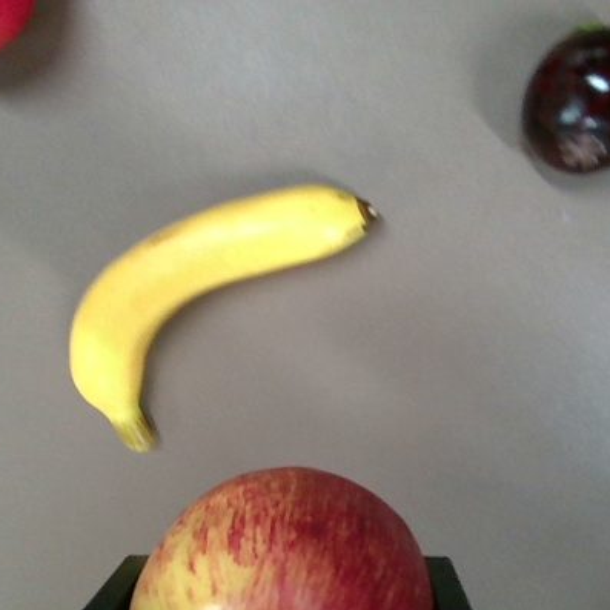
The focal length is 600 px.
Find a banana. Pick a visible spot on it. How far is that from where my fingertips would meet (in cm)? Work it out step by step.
Where the fingertips would meet: pixel (287, 600), depth ~ 16.4 cm
Banana: pixel (280, 229), depth ~ 27.8 cm
Forward = object depth - fingertip depth = 27.8 - 16.4 = 11.4 cm
Right of the fingertips ~ -1.0 cm
Down from the fingertips ~ -13.0 cm
Straight-line distance = sqrt(forward**2 + right**2 + down**2) = sqrt(11.4**2 + (-1.0)**2 + (-13.0)**2) = 17.3 cm
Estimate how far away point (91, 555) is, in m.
0.38
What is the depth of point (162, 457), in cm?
35.9
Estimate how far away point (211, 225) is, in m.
0.28
